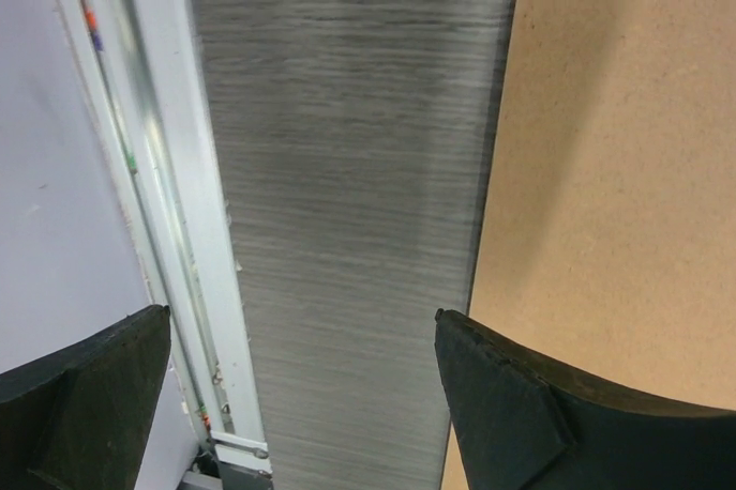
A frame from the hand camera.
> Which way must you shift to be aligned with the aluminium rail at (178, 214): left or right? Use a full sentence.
Compared with the jaws, the aluminium rail at (178, 214) is off to the left.
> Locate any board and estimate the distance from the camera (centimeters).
(649, 193), 13.1 cm
